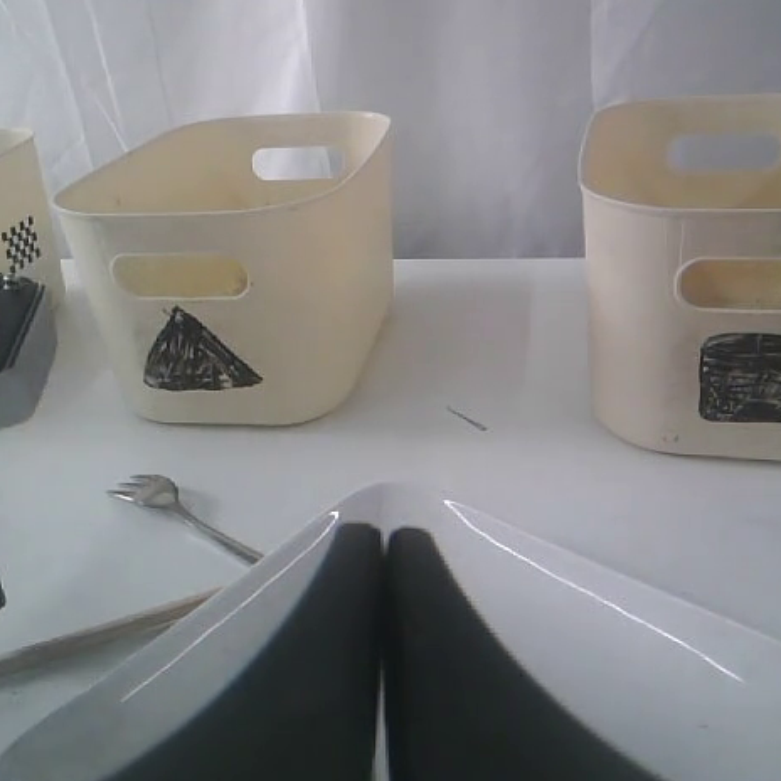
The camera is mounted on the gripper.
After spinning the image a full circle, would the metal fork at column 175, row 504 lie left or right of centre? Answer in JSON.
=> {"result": "left"}
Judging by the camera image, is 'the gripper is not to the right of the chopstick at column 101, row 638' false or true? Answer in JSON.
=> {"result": "false"}
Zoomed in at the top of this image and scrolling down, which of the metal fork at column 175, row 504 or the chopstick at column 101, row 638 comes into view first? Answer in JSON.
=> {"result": "the metal fork"}
